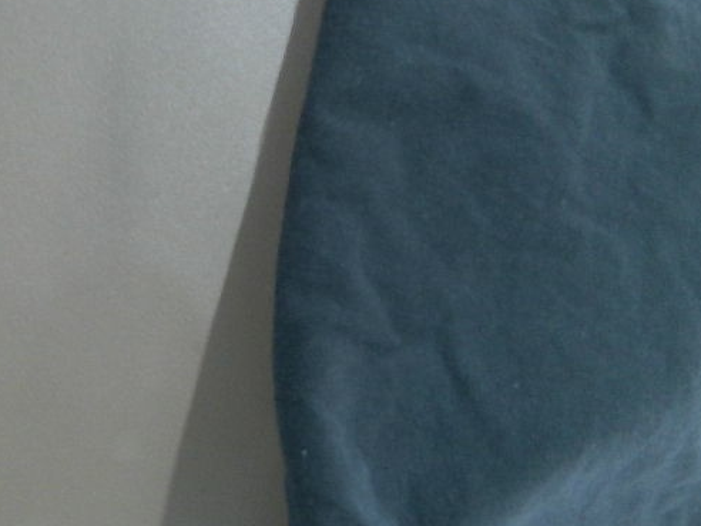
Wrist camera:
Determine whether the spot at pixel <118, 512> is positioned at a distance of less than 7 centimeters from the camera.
no

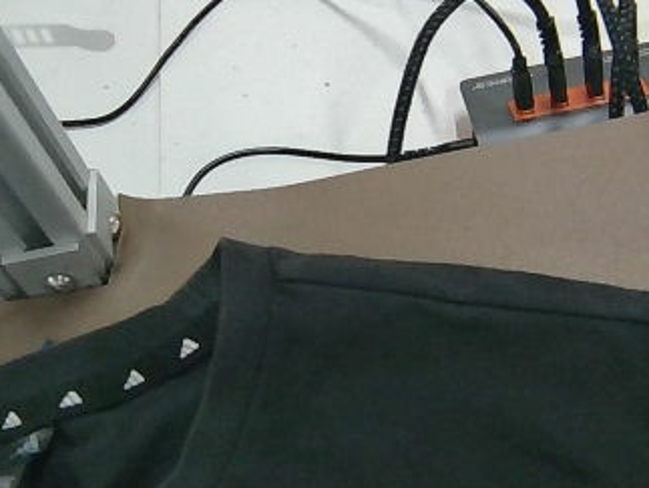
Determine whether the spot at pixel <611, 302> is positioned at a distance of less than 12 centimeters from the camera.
no

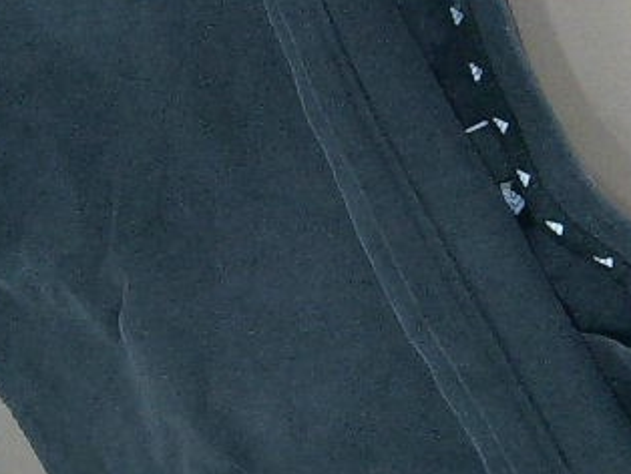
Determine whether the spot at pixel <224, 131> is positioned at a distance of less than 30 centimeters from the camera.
no

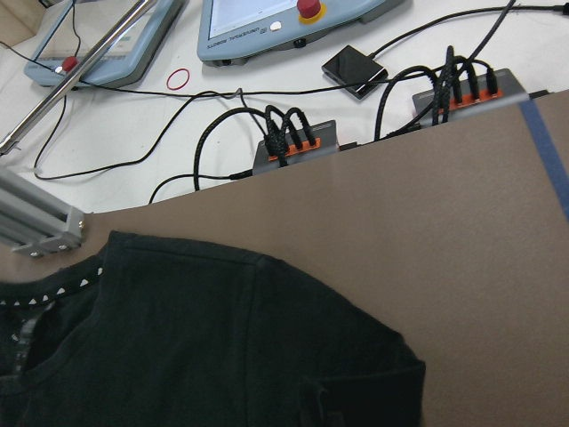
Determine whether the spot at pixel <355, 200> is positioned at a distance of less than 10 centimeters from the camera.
no

